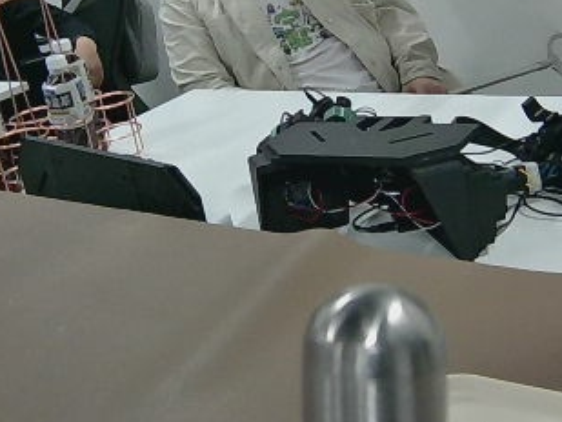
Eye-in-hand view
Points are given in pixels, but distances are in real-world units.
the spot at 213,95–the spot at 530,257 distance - 38.2 in
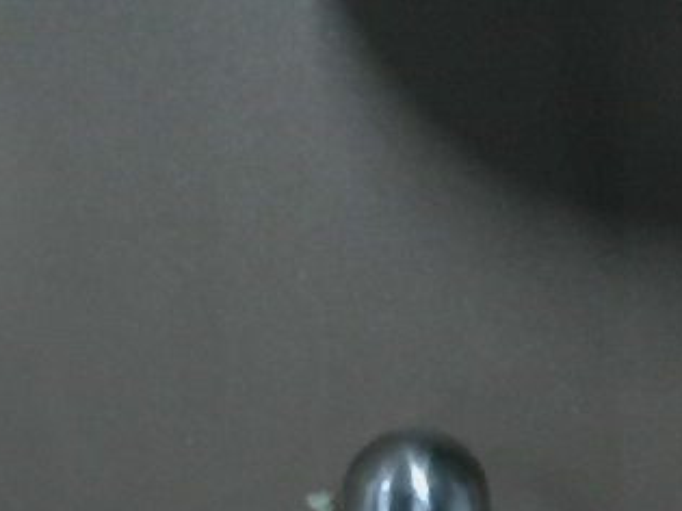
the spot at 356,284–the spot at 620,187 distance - 1.9 in
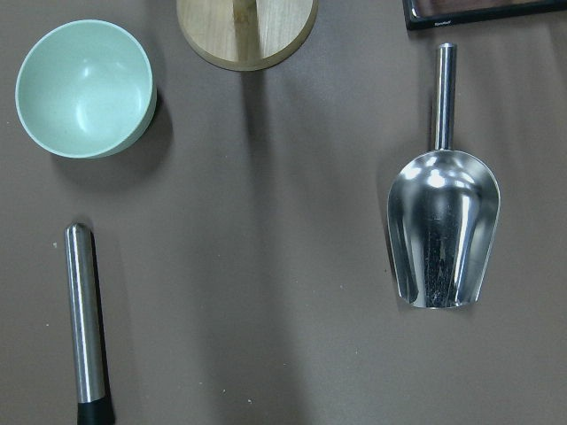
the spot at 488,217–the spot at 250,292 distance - 9.0 in
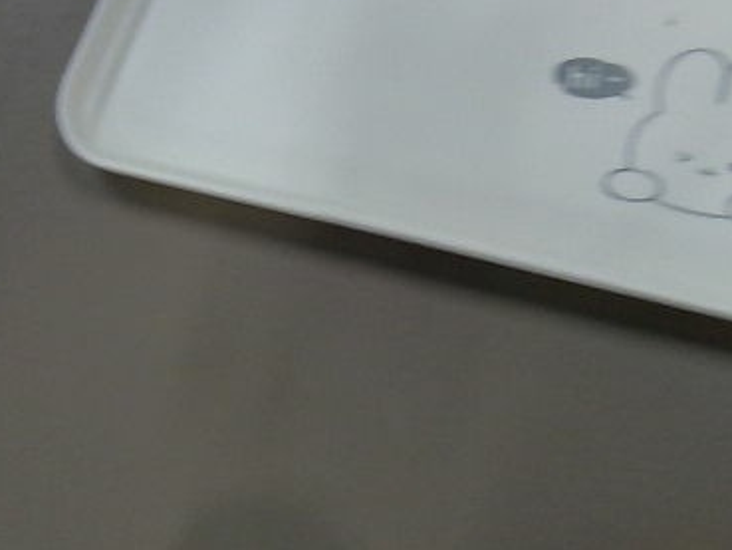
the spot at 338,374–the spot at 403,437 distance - 1.3 in
